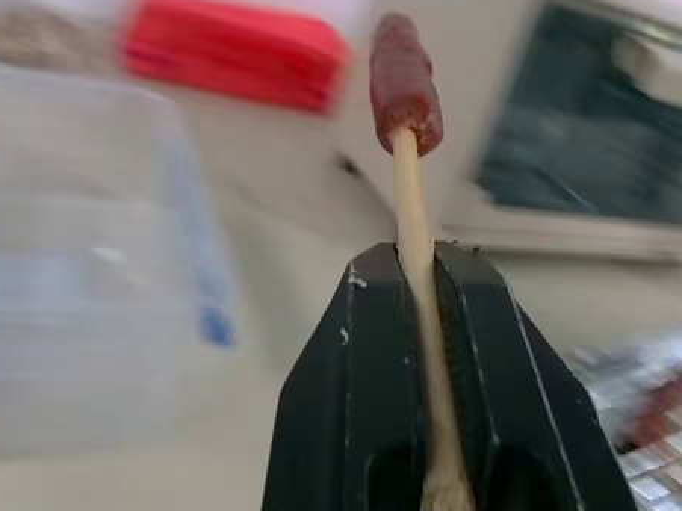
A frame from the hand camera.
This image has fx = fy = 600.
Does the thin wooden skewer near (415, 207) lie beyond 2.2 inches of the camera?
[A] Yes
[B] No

[A]

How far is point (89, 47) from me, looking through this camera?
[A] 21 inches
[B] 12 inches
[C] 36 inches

[A]

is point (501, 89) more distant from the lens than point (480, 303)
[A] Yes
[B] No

[A]

